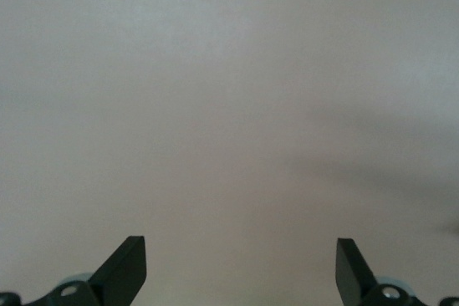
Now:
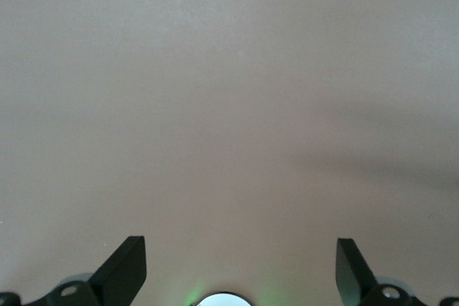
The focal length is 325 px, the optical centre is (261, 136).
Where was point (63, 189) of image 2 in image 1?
[39, 213]
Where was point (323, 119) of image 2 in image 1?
[307, 159]
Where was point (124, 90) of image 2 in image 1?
[109, 119]
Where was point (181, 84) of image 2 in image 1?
[167, 117]
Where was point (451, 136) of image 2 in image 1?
[431, 183]
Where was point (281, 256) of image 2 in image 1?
[258, 292]
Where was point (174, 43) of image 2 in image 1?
[162, 76]
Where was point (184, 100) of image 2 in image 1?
[169, 132]
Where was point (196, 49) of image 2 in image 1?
[184, 83]
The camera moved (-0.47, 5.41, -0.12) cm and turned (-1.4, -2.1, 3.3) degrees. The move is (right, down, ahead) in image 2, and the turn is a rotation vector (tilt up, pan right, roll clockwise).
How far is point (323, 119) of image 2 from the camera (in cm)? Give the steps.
In image 1: (307, 159)
Lens distortion: small
With the camera's turn undone = (307, 159) rotated by (1.4, 2.1, -3.3) degrees = (320, 148)
Disparity in y = 148 - 119 = 29 px
Pixels from centre = 148 - 136 = 12 px
Depth = (focal length * move down - pixels from centre * move ahead) / disparity = (325 * 5.41 - 12 * (-0.12)) / 29 = (1758.25 - (-1.44)) / 29 = 1759.69 / 29 = 60.7 cm
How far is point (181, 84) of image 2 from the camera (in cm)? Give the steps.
In image 1: (167, 117)
Lens distortion: small
With the camera's turn undone = (167, 117) rotated by (1.4, 2.1, -3.3) degrees = (178, 114)
Disparity in y = 114 - 84 = 30 px
Pixels from centre = 114 - 136 = -22 px
Depth = (focal length * move down - pixels from centre * move ahead) / disparity = (325 * 5.41 - (-22) * (-0.12)) / 30 = (1758.25 - 2.64) / 30 = 1755.61 / 30 = 58.5 cm
